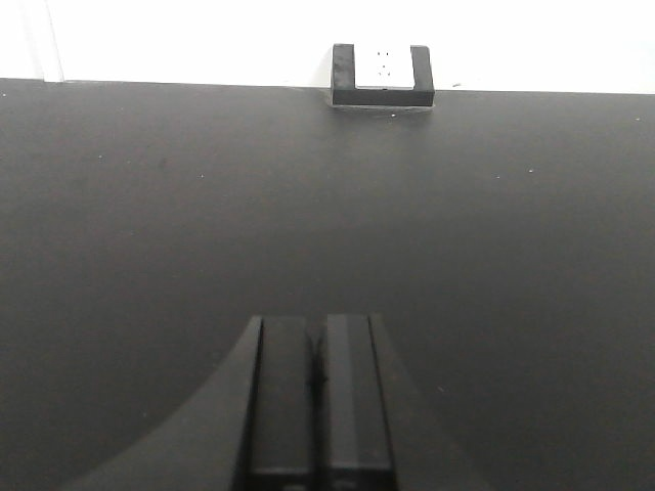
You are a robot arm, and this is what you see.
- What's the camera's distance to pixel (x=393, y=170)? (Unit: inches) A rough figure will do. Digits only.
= 22
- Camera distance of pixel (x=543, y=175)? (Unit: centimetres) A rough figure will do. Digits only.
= 55
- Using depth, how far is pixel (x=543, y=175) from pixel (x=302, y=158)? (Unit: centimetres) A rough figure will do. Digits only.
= 26
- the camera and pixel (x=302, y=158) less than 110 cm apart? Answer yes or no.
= yes
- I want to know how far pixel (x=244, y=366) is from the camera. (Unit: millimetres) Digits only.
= 97
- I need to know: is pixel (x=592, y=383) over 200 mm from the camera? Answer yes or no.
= yes
